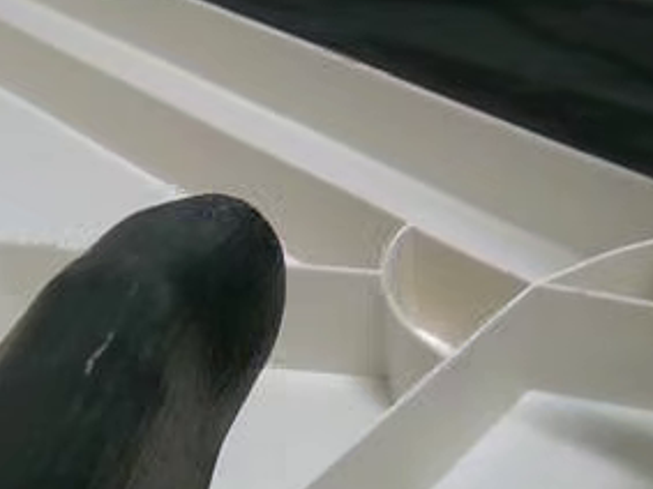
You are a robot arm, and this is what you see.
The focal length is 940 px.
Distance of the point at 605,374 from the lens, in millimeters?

195 millimeters

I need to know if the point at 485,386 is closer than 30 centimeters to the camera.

yes

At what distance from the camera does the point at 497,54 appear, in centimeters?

36.7 centimeters

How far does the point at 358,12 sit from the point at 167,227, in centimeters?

33.9 centimeters

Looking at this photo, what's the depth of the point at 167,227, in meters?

0.088 meters

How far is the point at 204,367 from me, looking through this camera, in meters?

0.080 meters

